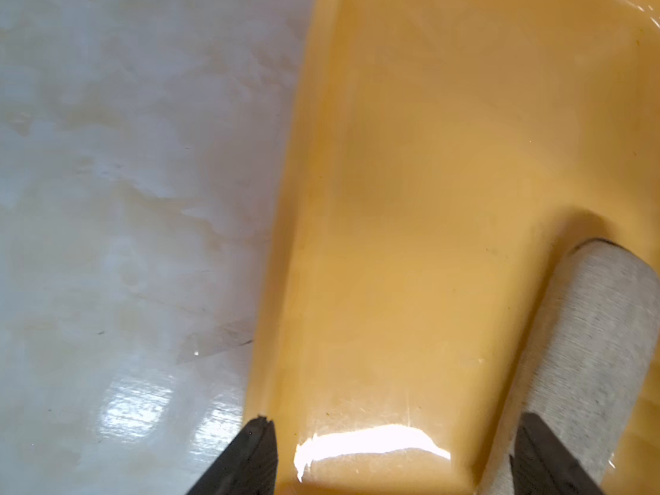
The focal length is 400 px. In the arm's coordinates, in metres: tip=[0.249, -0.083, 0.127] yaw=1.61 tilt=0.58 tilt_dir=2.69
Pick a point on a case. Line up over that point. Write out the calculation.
Case: at (585, 344)
Going straight down, the gripper lands at: (323, 335)
Gap right in the picture ≈ 0.127 m
Gap up in the picture ≈ -0.007 m
Picture right, in the arm's axes = (cos(yaw), sin(yaw)) = (cos(1.61), sin(1.61)) = (-0.039, 0.999)
Picture up, in the arm's axes = (-sin(yaw), cos(yaw)) = (-0.999, -0.039)
Move = gap right × picture right + gap up × picture up = 0.127 × (-0.039, 0.999) + (-0.007) × (-0.999, -0.039) = (0.002, 0.127) m
Target = tip + move = (0.249, -0.083) + (0.002, 0.127) = (0.251, 0.044) m
Distance to move = √(0.002² + 0.127²) = 0.127 m
Lined up to begin with (within 0.02 m)? 0.127 ≥ 0.02, so no
